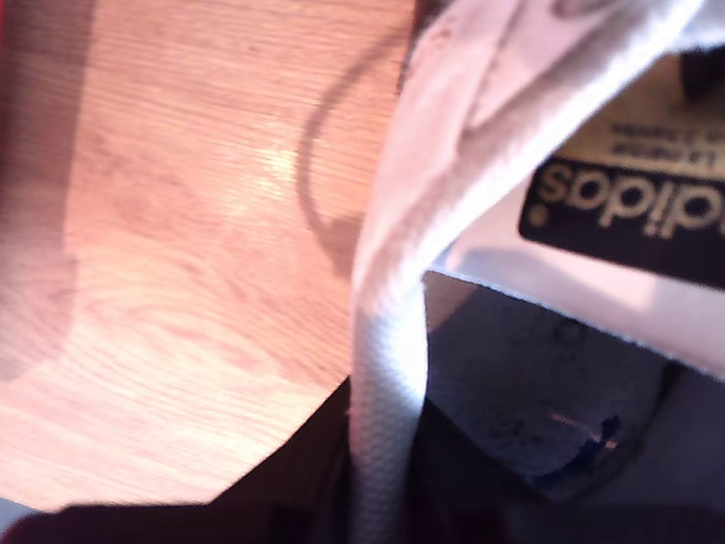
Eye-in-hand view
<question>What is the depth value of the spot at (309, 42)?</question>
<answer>Around 14.8 cm.</answer>
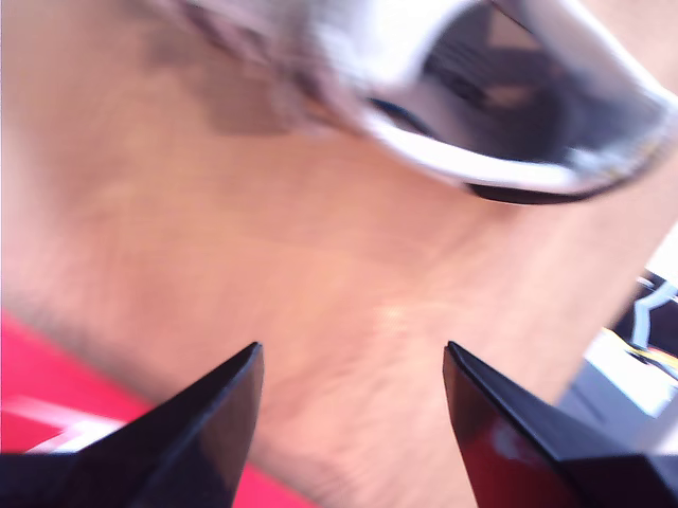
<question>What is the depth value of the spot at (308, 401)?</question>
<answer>Around 30.2 cm.</answer>
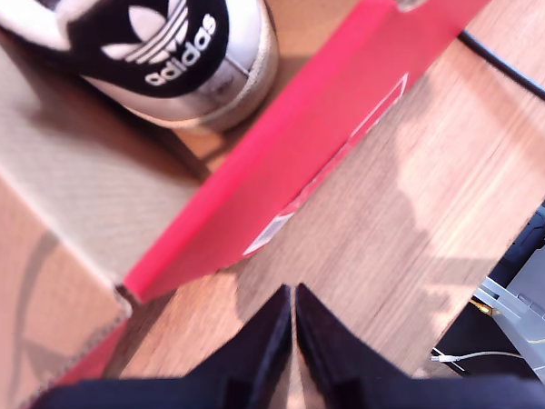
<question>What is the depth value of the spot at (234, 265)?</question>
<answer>Around 20.7 cm.</answer>
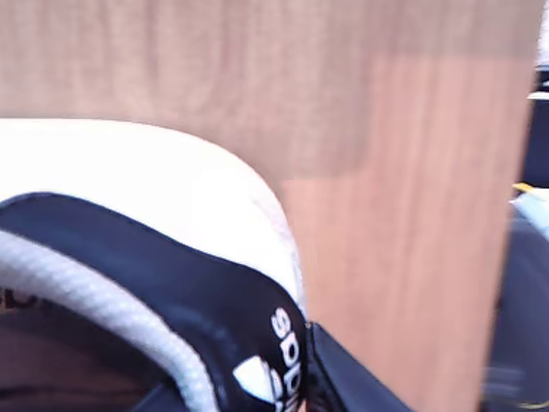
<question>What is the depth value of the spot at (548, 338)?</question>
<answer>Around 70.0 cm.</answer>
